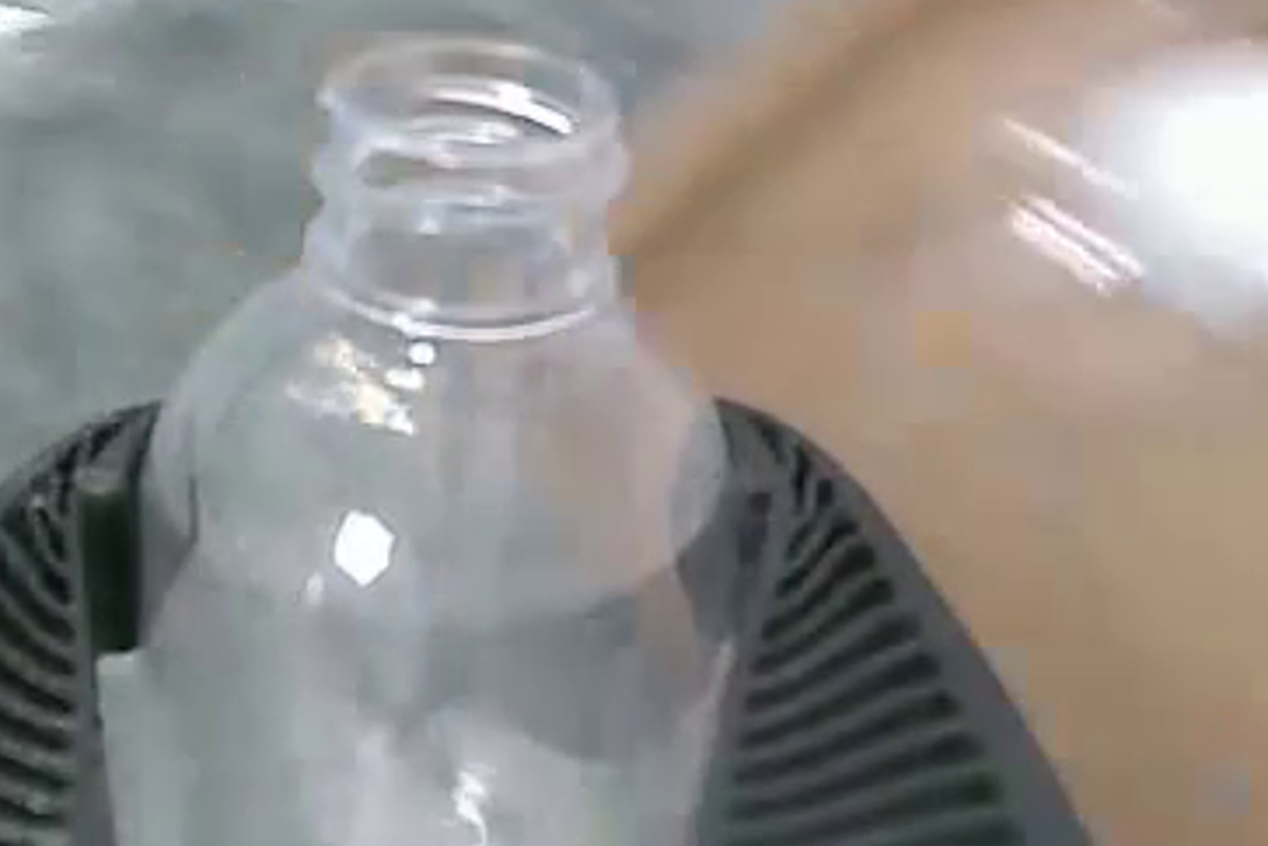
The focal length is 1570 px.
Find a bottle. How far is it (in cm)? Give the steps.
Pixel: (441, 529)
Edges: (144, 538), (735, 538)
Apparent span = 735 - 144 = 591 px
Real span ~ 4.4 cm
Depth = focal length * real span / apparent span = 1570 * 4.4 / 591 = 11.7 cm
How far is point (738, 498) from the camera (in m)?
0.12
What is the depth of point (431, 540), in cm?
11.5
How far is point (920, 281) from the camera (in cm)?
28.1
